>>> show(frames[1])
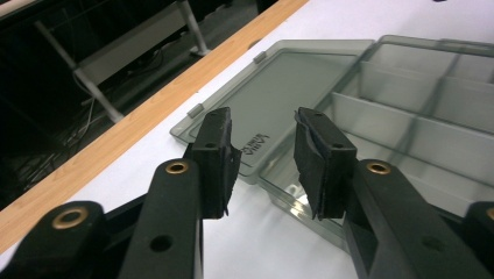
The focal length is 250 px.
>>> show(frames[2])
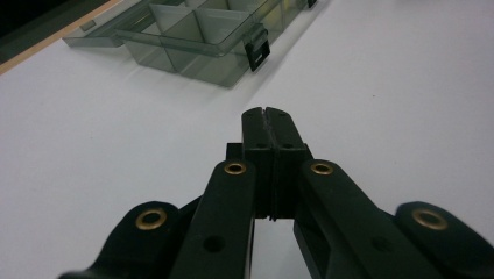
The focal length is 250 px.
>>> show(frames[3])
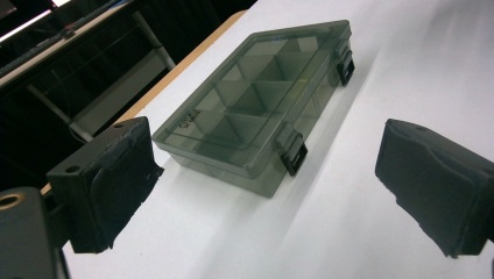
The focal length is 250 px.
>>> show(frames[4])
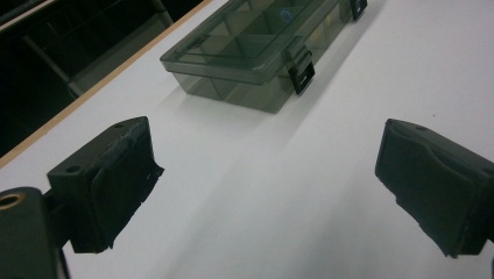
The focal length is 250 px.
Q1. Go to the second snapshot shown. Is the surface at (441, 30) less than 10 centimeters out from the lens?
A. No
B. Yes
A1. A.

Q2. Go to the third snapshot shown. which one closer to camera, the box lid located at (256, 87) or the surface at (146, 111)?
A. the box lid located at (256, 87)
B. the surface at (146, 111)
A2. A.

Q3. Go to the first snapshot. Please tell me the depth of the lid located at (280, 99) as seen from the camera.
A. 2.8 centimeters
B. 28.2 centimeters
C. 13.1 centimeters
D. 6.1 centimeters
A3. B.

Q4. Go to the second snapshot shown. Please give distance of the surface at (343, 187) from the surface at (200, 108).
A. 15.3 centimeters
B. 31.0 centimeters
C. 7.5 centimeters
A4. A.

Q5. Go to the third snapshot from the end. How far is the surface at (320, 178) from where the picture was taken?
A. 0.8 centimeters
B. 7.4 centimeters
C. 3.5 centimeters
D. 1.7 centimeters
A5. B.

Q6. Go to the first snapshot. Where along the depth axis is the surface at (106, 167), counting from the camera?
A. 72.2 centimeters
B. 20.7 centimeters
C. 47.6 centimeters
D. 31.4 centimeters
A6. D.

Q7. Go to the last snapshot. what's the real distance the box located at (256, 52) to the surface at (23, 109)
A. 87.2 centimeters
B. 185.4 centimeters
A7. B.

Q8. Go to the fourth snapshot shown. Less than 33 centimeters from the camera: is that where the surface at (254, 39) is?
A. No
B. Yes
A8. B.

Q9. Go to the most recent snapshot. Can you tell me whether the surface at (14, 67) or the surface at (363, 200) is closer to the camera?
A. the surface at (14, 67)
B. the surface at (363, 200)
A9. B.

